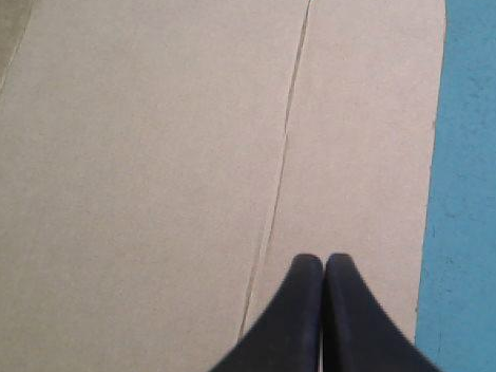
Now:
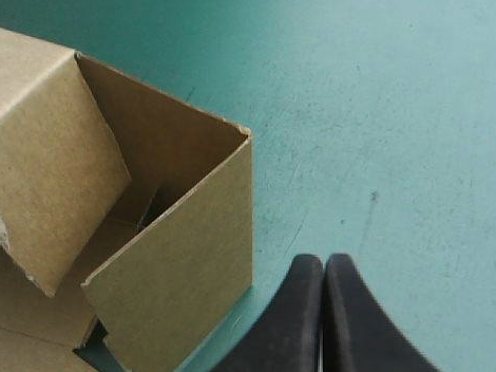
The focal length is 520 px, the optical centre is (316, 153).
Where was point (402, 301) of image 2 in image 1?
[448, 185]
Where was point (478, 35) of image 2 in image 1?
out of view
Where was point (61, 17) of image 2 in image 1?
out of view
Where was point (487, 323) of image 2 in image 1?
out of view
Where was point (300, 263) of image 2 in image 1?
on the gripper
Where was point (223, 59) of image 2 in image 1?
out of view
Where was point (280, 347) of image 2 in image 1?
on the gripper
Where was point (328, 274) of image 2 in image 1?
on the gripper
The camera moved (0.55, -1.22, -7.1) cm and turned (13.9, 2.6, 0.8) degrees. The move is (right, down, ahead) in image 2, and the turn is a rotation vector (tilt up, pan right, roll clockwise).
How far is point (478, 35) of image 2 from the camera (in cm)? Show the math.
In image 1: out of view, so can't triangulate
Estimated depth ≈ 57.2 cm
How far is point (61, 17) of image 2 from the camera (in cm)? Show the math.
In image 1: out of view, so can't triangulate
Estimated depth ≈ 52.9 cm
